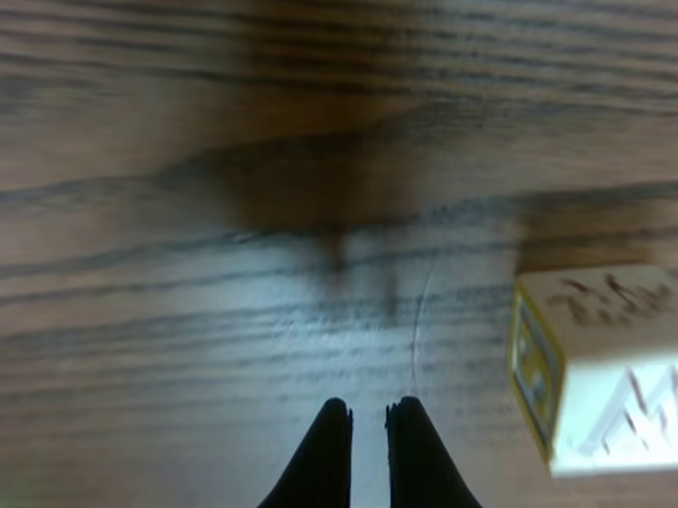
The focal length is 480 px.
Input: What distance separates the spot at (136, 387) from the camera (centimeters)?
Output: 12 centimeters
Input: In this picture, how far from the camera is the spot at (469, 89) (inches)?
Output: 3 inches
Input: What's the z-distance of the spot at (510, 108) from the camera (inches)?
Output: 3 inches
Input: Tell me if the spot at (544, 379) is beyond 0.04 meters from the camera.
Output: yep
